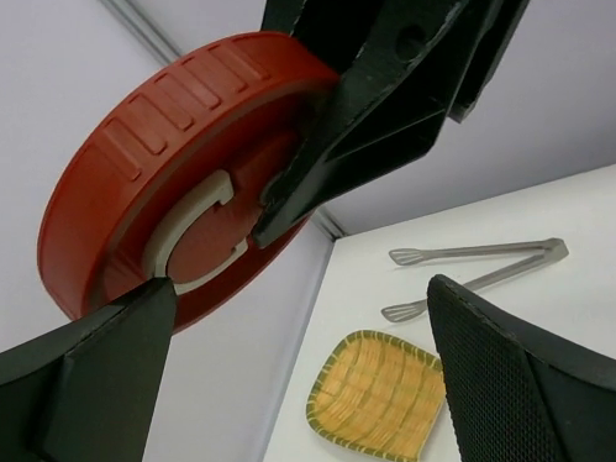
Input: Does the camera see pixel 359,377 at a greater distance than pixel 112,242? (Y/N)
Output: Y
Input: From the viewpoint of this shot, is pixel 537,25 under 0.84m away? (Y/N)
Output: Y
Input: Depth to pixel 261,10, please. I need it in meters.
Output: ~0.712m
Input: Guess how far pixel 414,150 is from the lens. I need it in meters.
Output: ~0.185m
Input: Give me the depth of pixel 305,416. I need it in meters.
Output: ~0.702m
